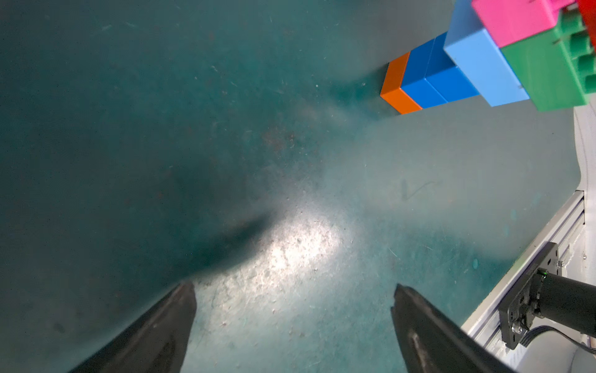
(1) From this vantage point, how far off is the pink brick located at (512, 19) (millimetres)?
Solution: 85
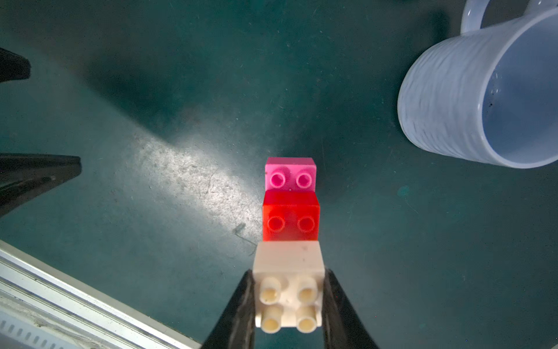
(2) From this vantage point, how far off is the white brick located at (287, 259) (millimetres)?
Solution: 85
